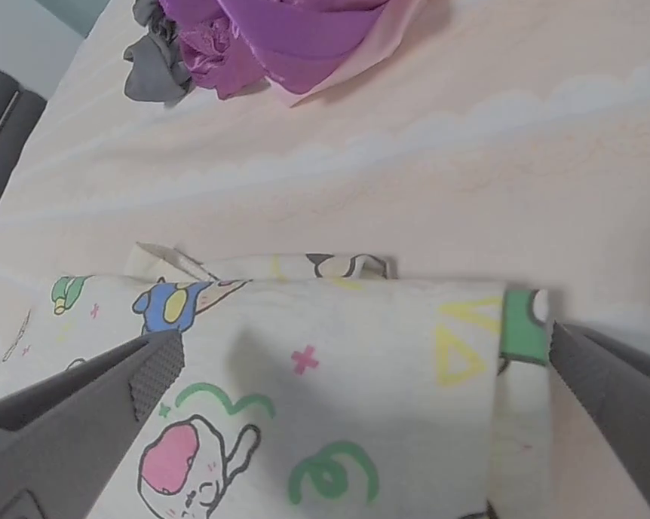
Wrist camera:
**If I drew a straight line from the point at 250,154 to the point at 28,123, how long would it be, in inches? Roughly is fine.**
87 in

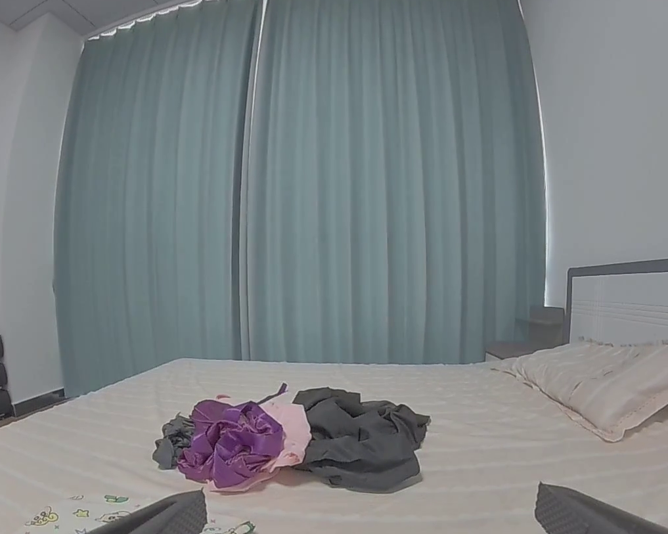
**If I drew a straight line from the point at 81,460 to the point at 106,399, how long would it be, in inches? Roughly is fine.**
19 in

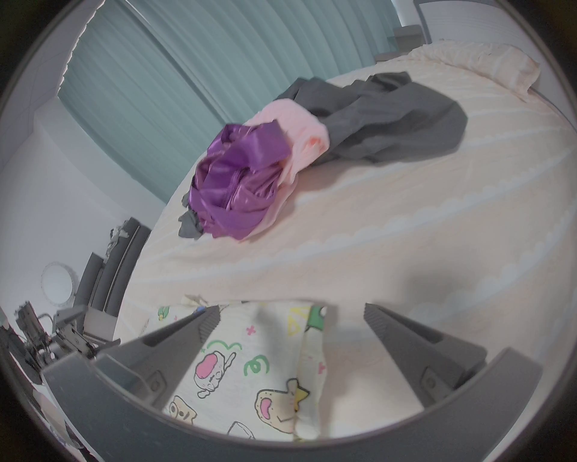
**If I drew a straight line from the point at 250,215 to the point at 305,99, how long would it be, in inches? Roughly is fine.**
9 in

